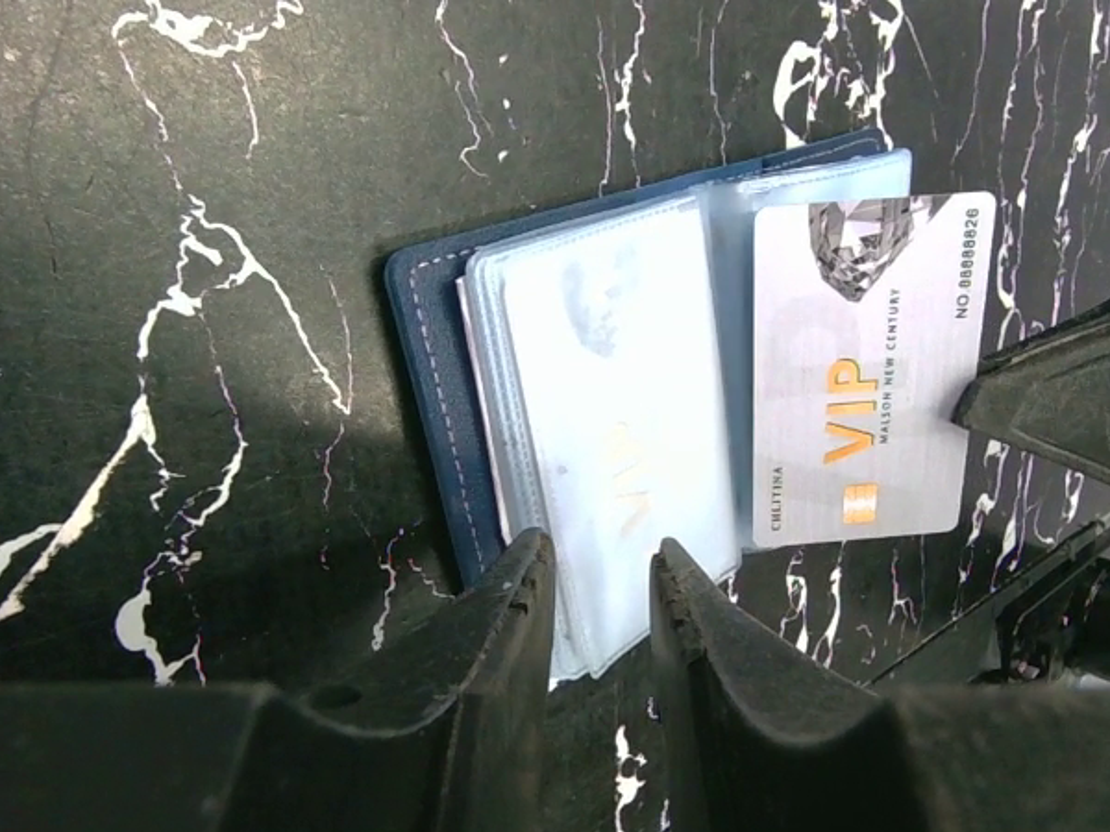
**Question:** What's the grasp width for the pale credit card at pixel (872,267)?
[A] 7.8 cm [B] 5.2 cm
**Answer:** B

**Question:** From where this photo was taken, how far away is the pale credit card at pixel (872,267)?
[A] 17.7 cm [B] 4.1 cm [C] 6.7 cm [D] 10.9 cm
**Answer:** A

